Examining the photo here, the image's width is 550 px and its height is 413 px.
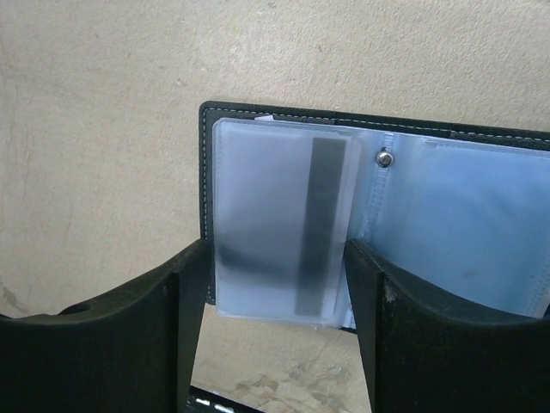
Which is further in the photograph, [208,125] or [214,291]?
[214,291]

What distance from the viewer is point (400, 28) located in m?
0.119

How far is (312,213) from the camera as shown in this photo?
13.9cm

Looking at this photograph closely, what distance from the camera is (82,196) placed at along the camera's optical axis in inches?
7.29

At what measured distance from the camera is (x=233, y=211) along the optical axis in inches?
5.70

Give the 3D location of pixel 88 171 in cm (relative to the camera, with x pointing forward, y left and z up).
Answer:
(17.8, 10.2, 2.1)

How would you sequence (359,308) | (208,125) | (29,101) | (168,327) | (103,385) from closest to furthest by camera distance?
(103,385) → (168,327) → (359,308) → (208,125) → (29,101)

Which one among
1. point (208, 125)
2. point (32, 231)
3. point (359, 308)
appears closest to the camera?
point (359, 308)

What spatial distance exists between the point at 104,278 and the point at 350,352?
0.492 ft

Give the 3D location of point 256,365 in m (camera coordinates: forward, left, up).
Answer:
(0.196, 0.014, -0.090)

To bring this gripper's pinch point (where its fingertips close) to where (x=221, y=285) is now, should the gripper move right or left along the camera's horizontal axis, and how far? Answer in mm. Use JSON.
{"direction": "left", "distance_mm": 27}

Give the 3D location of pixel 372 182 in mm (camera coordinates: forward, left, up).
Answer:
(134, -36, 11)

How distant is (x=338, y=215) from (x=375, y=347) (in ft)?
0.173

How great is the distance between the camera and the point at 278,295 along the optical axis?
15.8cm

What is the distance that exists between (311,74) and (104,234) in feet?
0.471

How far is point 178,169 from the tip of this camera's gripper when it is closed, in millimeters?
62

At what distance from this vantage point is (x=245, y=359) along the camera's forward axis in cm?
19.7

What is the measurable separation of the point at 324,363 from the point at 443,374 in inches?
5.16

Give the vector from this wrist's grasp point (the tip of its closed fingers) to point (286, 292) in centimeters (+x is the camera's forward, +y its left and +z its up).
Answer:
(0.7, -0.4, -2.2)

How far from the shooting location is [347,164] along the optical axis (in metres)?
0.130

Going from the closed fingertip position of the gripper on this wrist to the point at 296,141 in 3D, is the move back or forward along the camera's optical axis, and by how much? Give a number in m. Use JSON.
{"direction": "back", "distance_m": 0.021}

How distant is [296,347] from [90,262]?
0.432 ft

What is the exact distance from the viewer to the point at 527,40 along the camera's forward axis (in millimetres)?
111

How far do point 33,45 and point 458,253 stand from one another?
214 mm

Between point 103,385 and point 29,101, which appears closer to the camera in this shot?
point 103,385

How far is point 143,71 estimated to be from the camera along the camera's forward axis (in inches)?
5.90

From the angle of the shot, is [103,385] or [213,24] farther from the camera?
[213,24]
